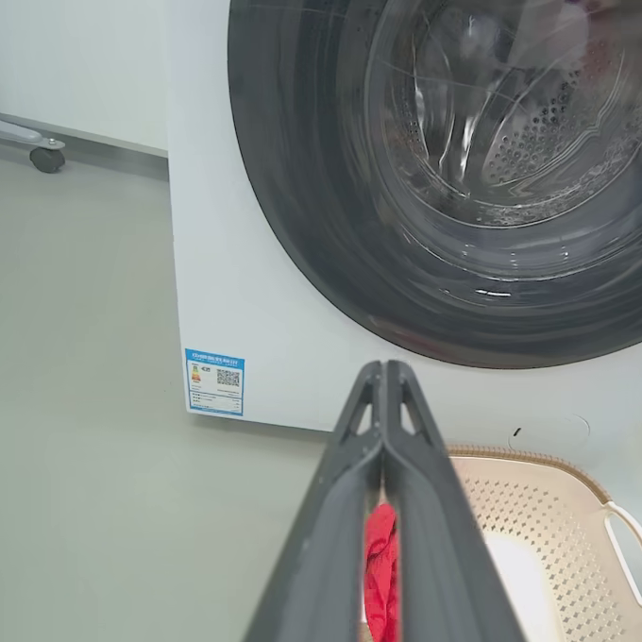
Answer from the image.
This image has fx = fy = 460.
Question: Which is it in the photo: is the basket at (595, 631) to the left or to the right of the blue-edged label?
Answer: Right.

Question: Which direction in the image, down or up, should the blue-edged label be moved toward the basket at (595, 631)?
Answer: Down.

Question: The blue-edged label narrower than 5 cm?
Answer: No.

